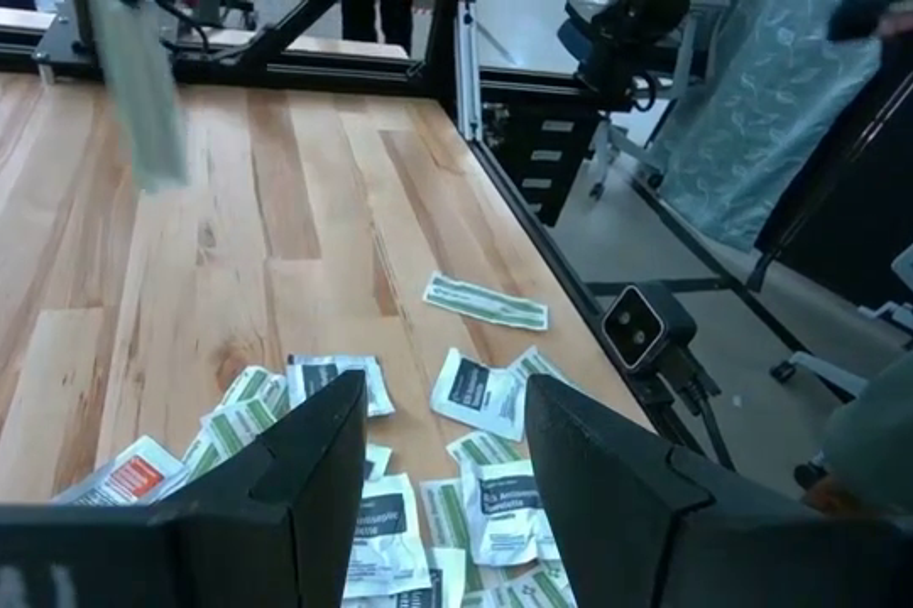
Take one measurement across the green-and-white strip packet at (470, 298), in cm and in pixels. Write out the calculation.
Actual size ≈ 9.2 cm
Edges: (426, 285), (547, 323)
Size in pixels = √((547 - 426)² + (323 - 285)²) = 127 px
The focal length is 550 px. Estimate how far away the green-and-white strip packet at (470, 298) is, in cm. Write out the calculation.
Distance from the camera = focal length · actual size / size in pixels = 550 · 9.2 / 127 = 39.8 cm
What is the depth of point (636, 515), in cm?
6.7
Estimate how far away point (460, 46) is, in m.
0.599
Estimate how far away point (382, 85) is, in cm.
64.0
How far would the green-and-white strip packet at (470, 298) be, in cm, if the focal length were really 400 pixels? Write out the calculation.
Distance from the camera = focal length · actual size / size in pixels = 400 · 9.2 / 127 = 29.0 cm
